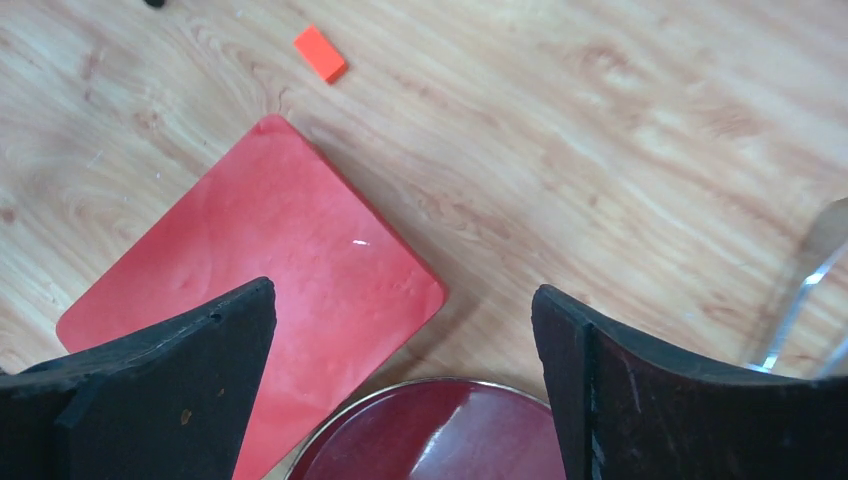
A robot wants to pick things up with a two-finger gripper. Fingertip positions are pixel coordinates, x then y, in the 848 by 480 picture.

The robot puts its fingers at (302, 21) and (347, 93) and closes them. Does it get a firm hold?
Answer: Yes

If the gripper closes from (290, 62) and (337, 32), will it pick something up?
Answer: Yes

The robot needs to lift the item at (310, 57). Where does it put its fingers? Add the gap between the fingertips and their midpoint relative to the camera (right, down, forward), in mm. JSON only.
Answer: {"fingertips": [[303, 74], [341, 41]], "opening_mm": 47, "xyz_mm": [-90, -167, 396]}

